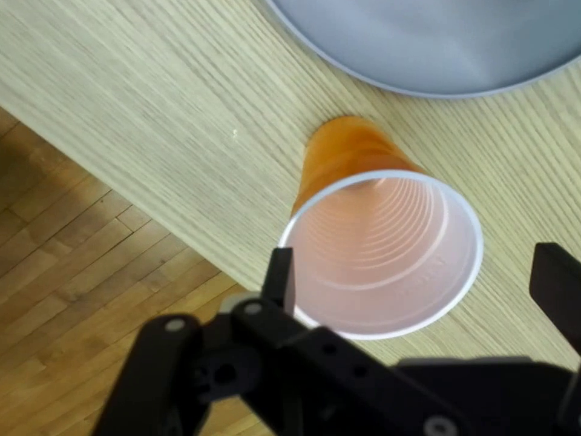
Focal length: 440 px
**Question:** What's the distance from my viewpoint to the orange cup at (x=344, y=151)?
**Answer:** approximately 0.218 m

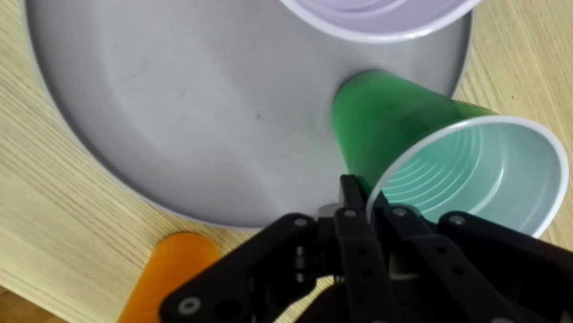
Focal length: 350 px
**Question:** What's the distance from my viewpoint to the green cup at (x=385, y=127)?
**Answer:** approximately 0.162 m

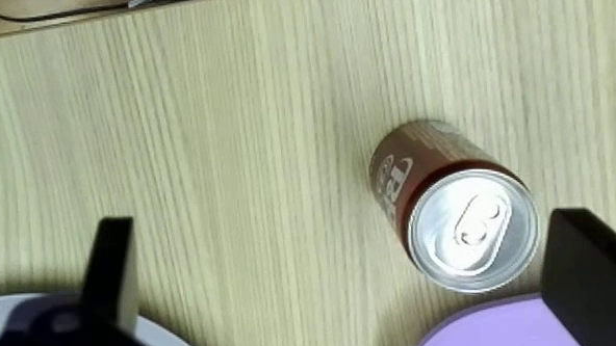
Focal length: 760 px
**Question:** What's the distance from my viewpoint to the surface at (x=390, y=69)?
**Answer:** approximately 0.423 m

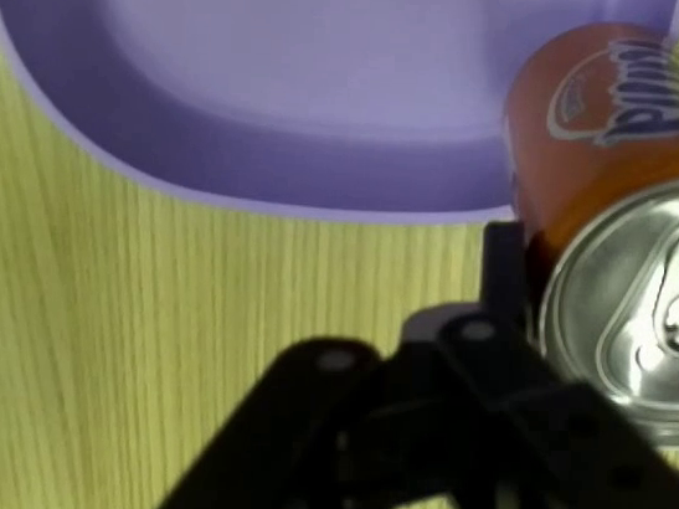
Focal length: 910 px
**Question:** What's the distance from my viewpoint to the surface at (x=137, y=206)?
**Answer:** approximately 0.308 m

